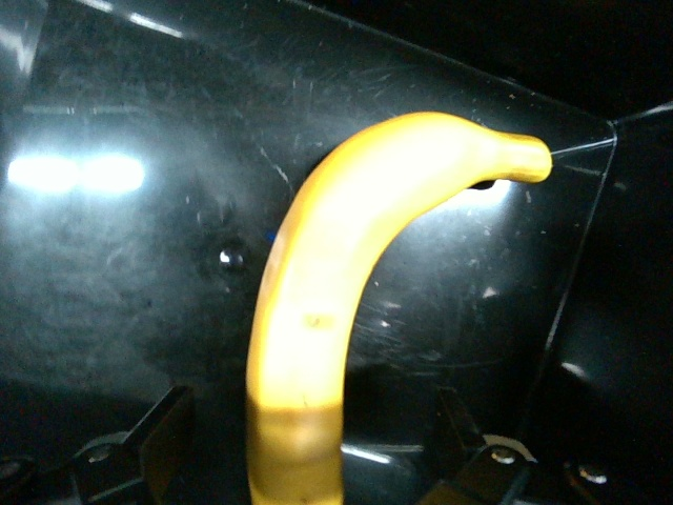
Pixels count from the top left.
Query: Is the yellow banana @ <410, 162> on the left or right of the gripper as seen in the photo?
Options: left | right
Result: right
